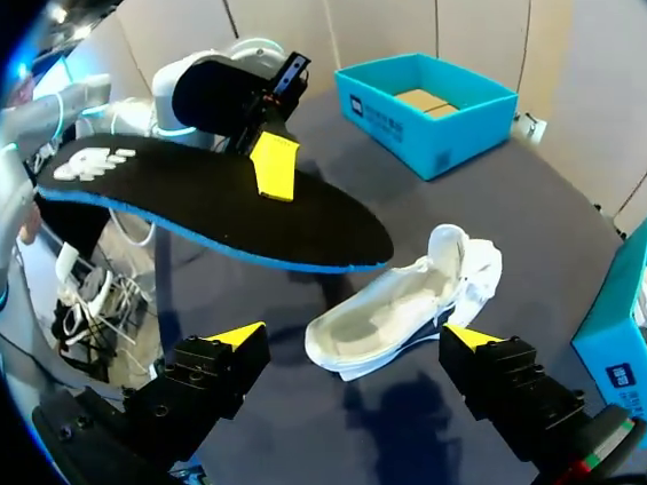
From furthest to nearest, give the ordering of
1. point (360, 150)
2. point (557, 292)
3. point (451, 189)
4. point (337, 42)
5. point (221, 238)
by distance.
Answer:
point (337, 42), point (360, 150), point (451, 189), point (557, 292), point (221, 238)

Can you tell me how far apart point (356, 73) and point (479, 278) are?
0.603m

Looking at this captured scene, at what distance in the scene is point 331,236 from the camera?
128 millimetres

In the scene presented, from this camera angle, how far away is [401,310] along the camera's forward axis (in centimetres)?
29.4

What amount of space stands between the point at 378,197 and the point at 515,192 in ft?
0.954

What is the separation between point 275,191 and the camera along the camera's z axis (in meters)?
0.130

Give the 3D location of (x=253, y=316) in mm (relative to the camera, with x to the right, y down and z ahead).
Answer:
(-119, 122, 379)

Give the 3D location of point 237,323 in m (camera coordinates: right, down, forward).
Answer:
(-0.150, 0.137, 0.380)

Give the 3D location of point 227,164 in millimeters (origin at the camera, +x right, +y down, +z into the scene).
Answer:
(-56, -44, 125)

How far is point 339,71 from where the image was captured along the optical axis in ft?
1.718

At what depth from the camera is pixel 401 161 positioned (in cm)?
47.7

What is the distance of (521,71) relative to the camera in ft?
3.699

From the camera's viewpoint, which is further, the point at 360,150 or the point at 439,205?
the point at 360,150

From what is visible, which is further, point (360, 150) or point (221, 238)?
point (360, 150)

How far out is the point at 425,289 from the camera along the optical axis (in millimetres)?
290

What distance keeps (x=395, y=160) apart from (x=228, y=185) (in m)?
0.446

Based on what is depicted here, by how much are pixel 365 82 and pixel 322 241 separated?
65.7cm

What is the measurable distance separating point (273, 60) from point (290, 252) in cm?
23.1

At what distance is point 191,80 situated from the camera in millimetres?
140

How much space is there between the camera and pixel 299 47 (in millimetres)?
1202

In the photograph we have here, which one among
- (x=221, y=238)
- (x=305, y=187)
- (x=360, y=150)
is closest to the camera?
(x=221, y=238)

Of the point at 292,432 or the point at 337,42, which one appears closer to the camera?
the point at 292,432

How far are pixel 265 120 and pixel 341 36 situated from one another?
1.787 m
